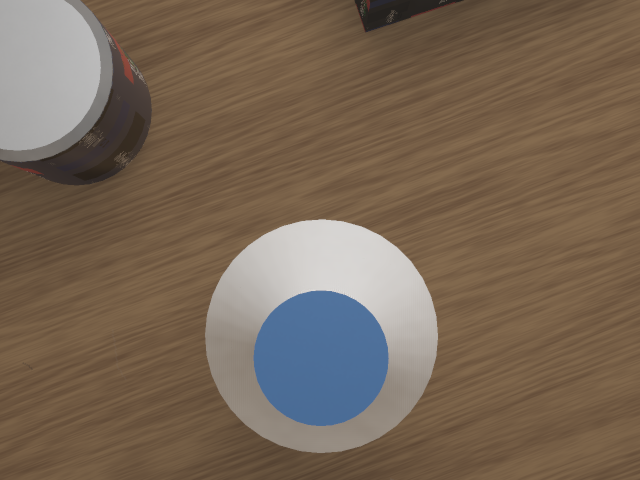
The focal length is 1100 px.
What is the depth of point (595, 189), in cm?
54.7
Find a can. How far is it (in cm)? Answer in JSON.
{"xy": [67, 94], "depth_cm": 43.9}
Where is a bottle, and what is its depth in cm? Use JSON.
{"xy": [321, 336], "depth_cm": 24.4}
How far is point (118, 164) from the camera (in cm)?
52.8
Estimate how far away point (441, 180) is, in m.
0.548
